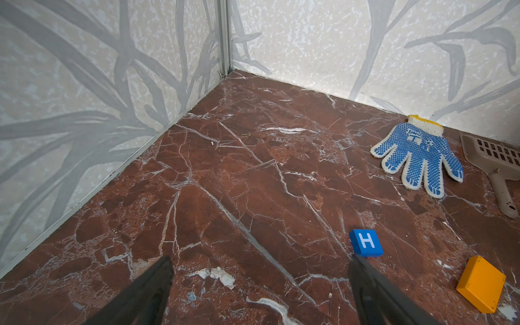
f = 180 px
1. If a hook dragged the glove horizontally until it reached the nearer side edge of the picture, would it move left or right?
right
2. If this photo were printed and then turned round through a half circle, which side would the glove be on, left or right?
left
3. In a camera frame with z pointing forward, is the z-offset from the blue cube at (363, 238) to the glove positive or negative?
positive
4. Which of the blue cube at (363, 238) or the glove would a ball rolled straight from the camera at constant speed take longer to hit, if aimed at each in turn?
the glove
